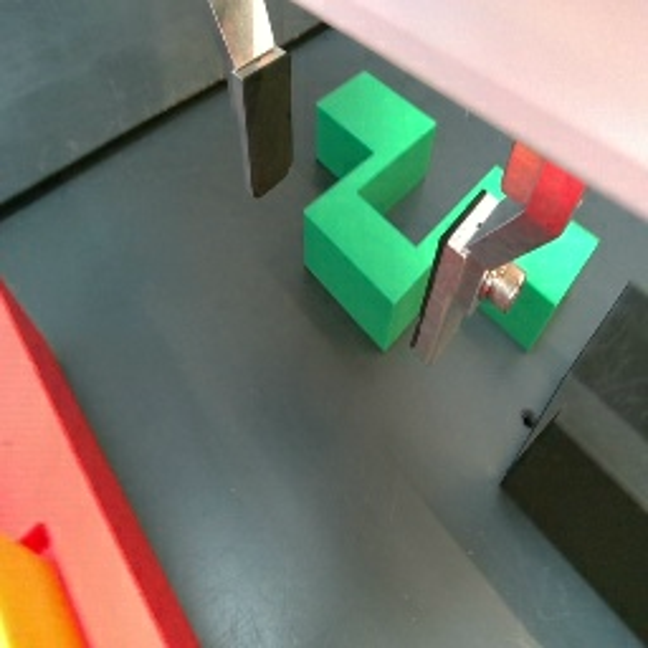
In terms of distance to the camera, between pixel 418,550 and pixel 441,249 the larger belongs to pixel 418,550.
The camera's distance to pixel 583,542 comes out to 0.14 m.
Measured in 3D, the distance from pixel 206,34 to pixel 165,494 is 0.25 m.
Of pixel 396,254 and pixel 206,34, nearest the camera position is pixel 396,254.
In this image, the depth of pixel 165,494 is roughly 0.17 m.
The photo places pixel 264,178 at a depth of 0.17 m.
